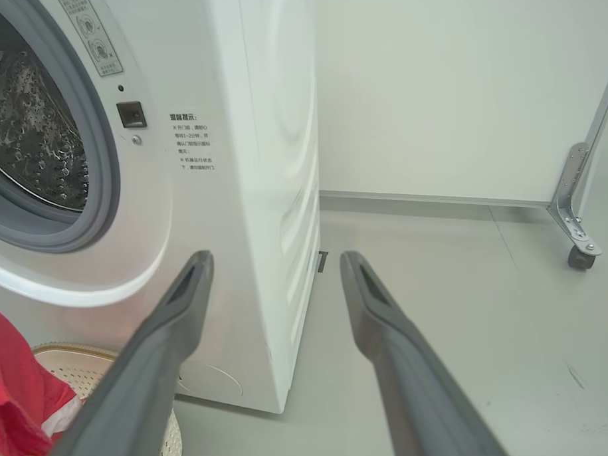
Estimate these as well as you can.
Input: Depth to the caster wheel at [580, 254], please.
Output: Along the camera's viewing axis, the caster wheel at [580, 254] is 31.5 in out.
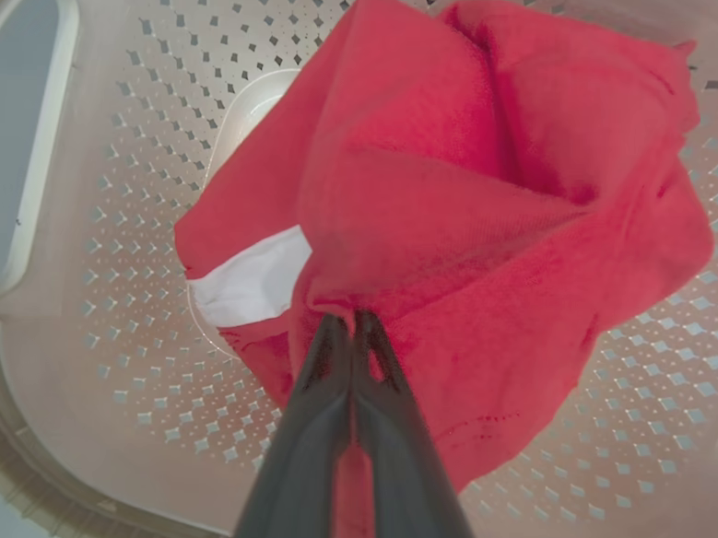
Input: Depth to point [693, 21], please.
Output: Along the camera's viewing axis, point [693, 21] is 6.1 in out.
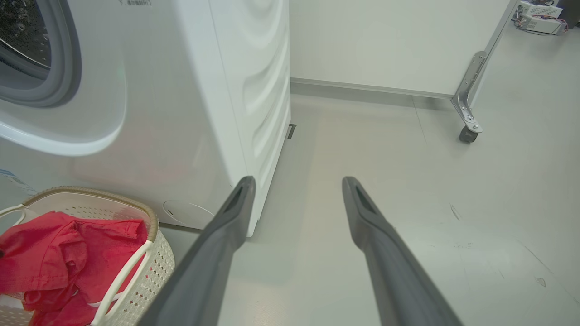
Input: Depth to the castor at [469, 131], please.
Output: Along the camera's viewing axis, the castor at [469, 131] is 27.8 in out.
